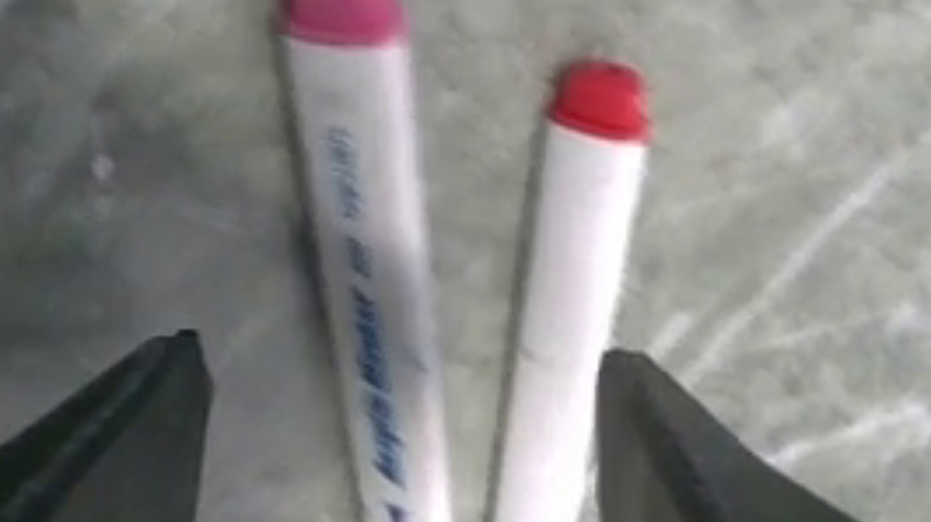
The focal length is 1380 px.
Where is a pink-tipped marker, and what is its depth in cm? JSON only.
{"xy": [344, 47], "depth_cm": 14.3}
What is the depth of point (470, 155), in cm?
17.7
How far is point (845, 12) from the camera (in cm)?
21.4
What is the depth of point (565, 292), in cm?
18.7
